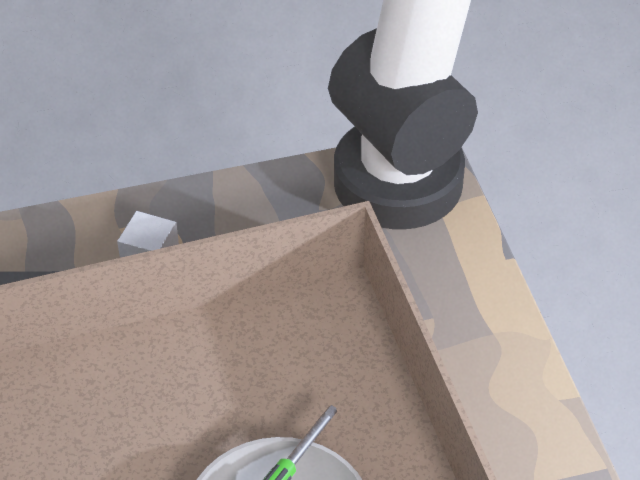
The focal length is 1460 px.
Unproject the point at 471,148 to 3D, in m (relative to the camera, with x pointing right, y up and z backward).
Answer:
(0.245, 0.148, -2.365)

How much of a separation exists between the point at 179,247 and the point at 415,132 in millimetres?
205

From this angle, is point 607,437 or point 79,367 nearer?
point 79,367

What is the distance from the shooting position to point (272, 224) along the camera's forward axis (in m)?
1.130

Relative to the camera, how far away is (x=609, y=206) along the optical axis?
89.65 inches

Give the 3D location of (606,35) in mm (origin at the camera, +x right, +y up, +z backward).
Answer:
(499, 356, -2552)

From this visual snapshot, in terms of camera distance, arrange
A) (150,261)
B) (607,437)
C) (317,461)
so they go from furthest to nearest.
1. (607,437)
2. (150,261)
3. (317,461)

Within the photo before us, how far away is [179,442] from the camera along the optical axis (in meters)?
1.081

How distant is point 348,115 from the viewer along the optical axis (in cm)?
119.2

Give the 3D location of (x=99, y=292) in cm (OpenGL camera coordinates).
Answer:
(-16.9, -4.0, -112.1)

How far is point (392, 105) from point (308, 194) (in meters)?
0.148

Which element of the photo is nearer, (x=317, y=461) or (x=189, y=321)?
(x=317, y=461)

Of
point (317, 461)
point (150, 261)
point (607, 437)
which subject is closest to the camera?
point (317, 461)

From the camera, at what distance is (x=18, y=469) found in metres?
1.066

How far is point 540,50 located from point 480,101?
17.1 cm

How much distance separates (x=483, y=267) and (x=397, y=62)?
18.8 cm

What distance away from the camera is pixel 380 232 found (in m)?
1.123

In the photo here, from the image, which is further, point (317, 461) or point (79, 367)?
point (79, 367)

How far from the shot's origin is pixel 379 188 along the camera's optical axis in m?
1.210

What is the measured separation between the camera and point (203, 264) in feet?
3.720

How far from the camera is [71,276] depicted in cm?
109.9

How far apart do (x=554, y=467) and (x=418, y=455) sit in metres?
0.099

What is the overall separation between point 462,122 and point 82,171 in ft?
4.140
